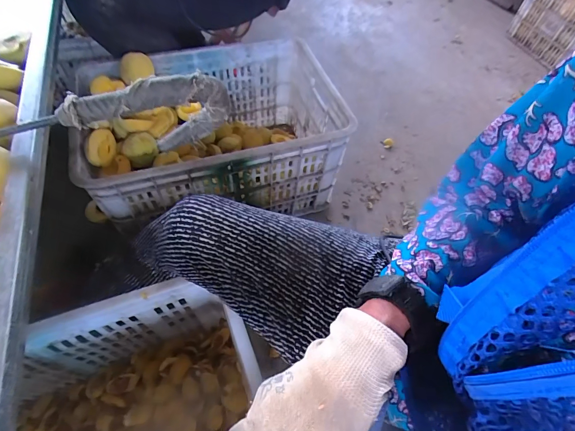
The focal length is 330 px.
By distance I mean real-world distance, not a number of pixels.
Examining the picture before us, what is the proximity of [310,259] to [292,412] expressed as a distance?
19.4 centimetres

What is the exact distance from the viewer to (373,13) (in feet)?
5.368

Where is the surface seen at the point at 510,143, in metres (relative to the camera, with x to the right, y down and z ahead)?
(0.160, -0.052, 0.234)

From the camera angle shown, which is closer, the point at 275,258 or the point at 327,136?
the point at 275,258

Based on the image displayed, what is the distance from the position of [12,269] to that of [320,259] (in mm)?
287

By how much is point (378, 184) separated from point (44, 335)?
80.0 centimetres

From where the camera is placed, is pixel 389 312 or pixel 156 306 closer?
pixel 389 312

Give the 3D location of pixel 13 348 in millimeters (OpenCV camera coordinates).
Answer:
(-201, 98, 240)

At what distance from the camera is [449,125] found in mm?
1083

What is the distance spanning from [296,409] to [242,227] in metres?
0.213

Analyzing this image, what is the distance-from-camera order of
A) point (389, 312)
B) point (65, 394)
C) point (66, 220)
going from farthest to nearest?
point (66, 220) → point (65, 394) → point (389, 312)

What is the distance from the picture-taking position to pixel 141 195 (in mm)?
601

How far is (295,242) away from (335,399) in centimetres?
20.0

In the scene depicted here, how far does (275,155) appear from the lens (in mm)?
627

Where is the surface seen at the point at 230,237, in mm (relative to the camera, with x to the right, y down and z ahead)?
(-64, 25, 372)

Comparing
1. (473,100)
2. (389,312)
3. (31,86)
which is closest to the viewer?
(389,312)

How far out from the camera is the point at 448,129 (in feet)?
3.527

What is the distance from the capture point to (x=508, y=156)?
241mm

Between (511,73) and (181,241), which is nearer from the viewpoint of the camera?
(181,241)

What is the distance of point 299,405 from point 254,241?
7.79 inches

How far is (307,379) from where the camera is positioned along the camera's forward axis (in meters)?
0.215

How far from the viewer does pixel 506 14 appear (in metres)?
1.573

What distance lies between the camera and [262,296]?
1.206 ft
